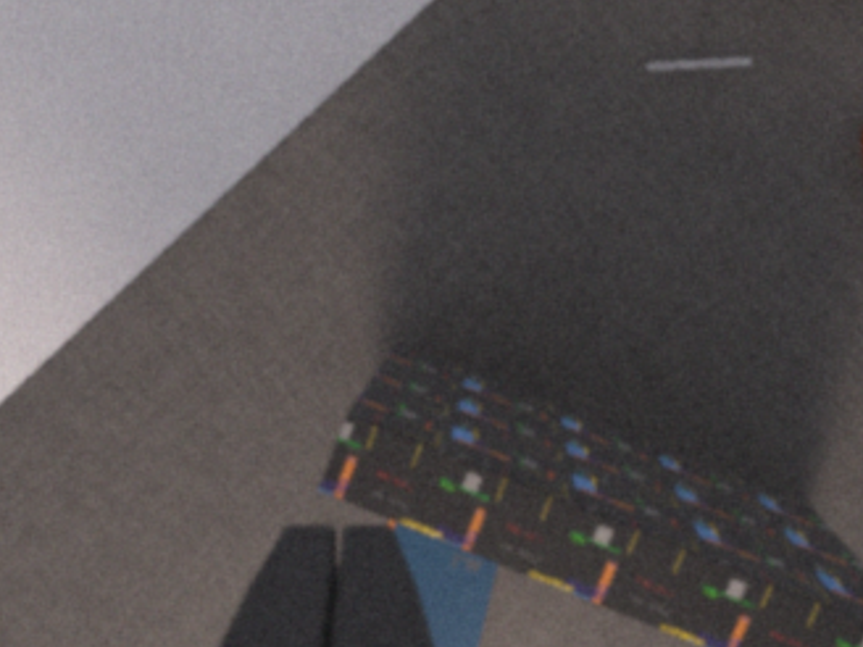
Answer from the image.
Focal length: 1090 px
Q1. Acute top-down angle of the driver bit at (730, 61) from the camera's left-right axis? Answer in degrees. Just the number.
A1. 2

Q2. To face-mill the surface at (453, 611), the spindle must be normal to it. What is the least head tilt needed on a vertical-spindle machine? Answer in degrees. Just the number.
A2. 9

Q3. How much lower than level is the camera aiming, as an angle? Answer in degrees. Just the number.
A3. 81

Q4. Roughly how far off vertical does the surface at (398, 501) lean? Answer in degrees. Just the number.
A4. 90

